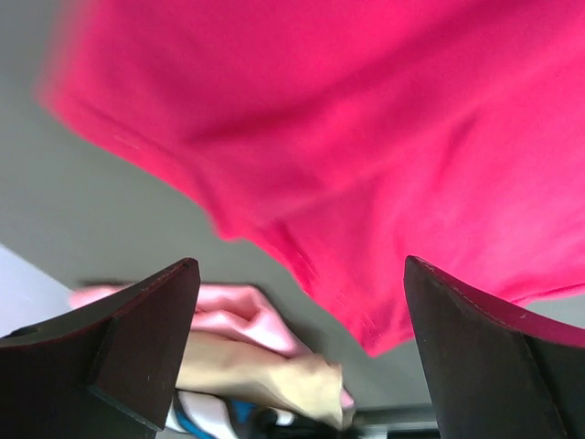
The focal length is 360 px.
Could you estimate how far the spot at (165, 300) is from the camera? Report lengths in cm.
11.4 cm.

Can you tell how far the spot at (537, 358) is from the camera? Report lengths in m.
0.064 m.

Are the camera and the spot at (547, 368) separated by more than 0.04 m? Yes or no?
Yes.

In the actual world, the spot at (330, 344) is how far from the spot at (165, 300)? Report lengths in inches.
7.8 in.

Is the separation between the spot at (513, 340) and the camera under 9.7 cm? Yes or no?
Yes.

